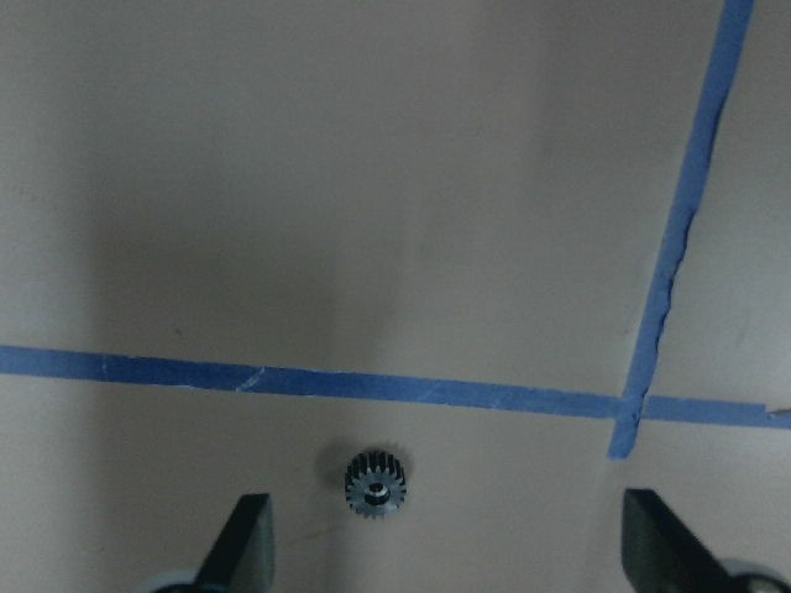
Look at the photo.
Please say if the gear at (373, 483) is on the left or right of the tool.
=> For the gear at (373, 483), it's left.
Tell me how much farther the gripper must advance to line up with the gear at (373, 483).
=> I'd say 4.2 centimeters.
